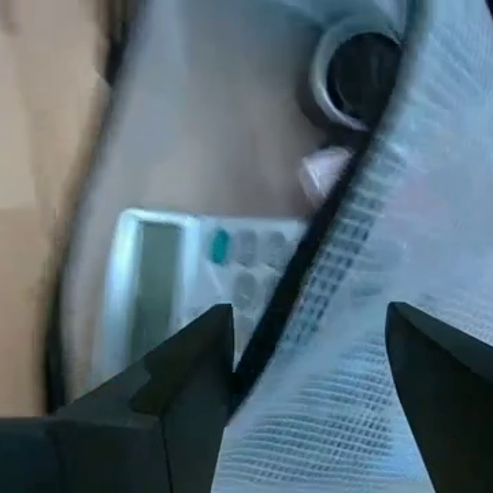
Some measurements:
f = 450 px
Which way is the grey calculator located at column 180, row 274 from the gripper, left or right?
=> Left.
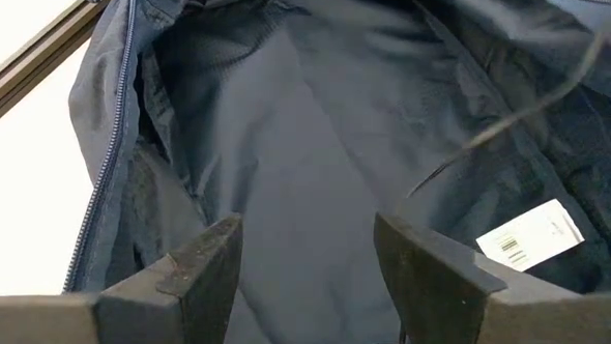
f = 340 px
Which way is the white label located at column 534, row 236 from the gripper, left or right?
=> Right.
